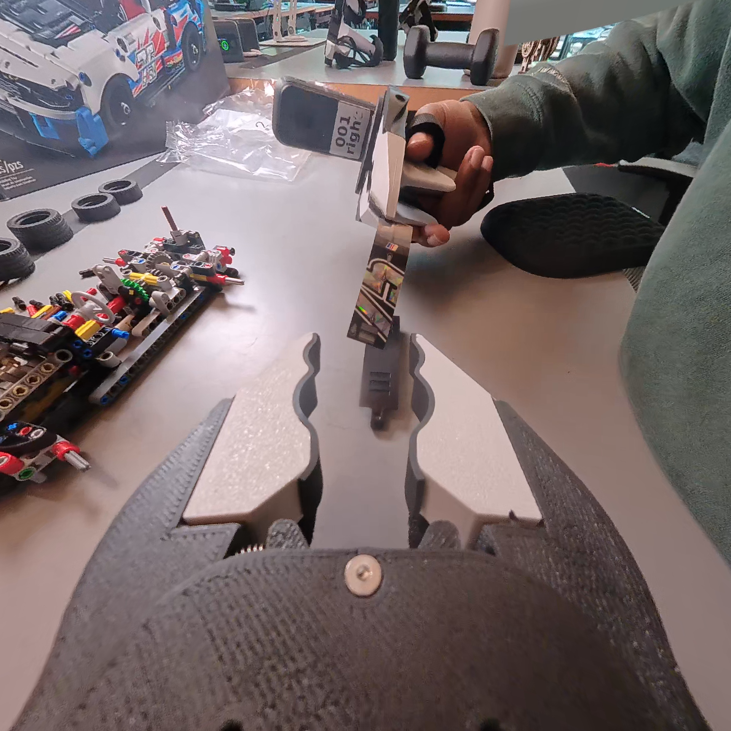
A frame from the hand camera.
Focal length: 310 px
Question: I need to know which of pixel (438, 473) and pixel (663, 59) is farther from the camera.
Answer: pixel (663, 59)

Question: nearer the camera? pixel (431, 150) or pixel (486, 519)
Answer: pixel (486, 519)

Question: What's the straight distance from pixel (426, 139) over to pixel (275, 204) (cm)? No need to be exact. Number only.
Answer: 23

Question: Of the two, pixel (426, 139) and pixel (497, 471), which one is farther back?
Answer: pixel (426, 139)

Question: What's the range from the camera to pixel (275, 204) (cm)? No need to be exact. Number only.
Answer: 38

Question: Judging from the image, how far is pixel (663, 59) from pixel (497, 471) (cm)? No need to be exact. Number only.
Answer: 41

